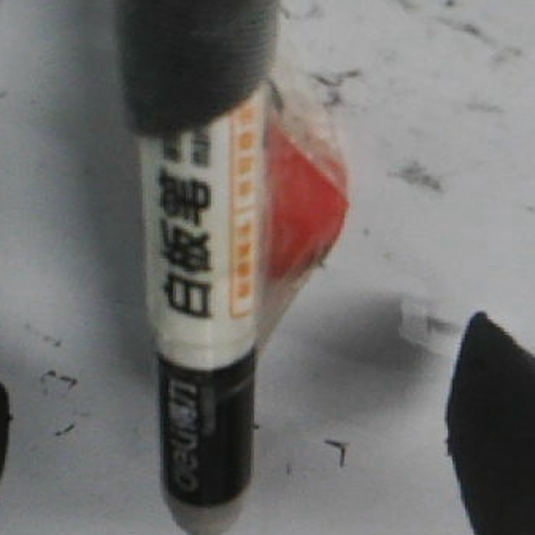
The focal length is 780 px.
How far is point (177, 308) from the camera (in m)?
0.100
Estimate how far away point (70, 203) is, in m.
0.126
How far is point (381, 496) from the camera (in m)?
0.159
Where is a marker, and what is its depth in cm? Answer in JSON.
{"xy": [203, 175], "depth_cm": 9.0}
